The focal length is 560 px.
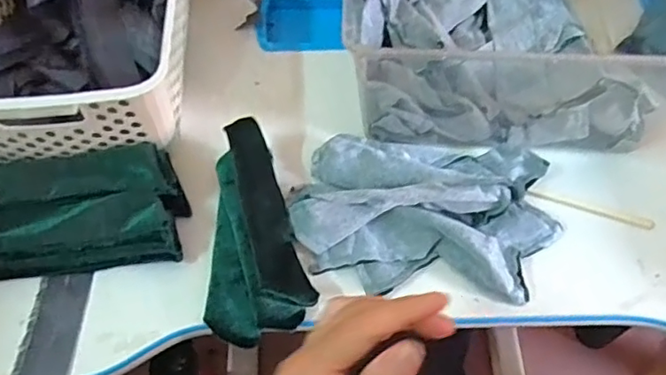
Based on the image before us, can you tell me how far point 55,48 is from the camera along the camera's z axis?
565 mm

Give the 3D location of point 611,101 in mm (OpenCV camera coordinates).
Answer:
(226, -70, 454)

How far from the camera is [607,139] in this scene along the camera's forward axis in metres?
0.51

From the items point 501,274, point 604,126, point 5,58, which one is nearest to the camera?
point 501,274

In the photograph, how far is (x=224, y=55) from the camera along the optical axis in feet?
1.99

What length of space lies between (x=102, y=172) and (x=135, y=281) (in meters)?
0.10

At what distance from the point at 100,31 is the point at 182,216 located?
195 mm

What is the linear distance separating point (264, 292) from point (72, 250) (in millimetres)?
164

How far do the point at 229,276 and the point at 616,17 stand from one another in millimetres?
512

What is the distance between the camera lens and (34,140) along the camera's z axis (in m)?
0.47

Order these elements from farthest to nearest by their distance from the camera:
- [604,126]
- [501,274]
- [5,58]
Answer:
[5,58]
[604,126]
[501,274]

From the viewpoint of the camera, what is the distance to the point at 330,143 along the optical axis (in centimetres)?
51.4

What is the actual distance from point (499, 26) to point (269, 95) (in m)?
0.25

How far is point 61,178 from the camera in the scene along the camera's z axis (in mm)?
470

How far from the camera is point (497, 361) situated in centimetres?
101.3

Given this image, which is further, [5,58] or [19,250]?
[5,58]

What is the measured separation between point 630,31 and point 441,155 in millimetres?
284

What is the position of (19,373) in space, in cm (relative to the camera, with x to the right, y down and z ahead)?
(-23.5, 14.0, 42.0)

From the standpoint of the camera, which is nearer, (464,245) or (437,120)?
(464,245)

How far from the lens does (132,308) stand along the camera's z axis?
1.470ft

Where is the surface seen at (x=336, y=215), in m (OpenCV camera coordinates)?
(0.003, 0.023, 0.453)

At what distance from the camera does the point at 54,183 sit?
465mm

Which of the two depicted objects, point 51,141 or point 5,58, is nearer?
point 51,141
